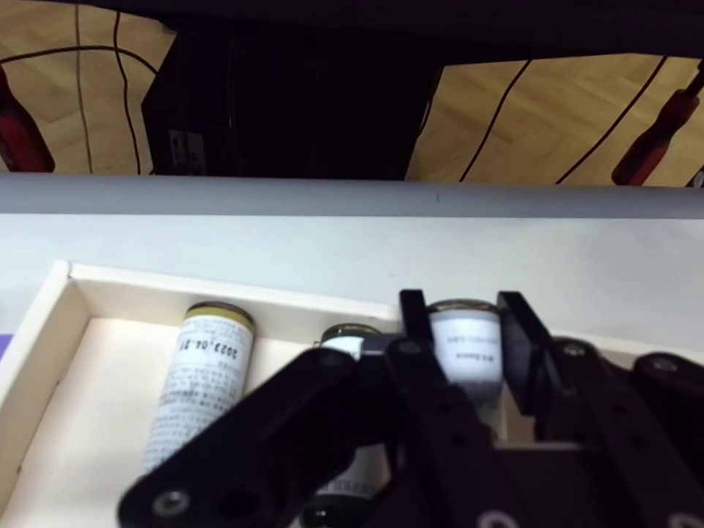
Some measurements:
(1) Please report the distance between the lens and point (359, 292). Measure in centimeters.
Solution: 22 centimeters
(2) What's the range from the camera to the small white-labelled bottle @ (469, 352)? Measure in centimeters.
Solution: 15 centimeters
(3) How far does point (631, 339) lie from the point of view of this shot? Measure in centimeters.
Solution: 23 centimeters
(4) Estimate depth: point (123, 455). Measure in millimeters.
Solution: 168 millimeters
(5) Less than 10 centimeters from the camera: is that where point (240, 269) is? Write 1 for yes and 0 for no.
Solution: 0
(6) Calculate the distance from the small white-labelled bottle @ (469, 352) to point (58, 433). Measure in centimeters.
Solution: 13 centimeters
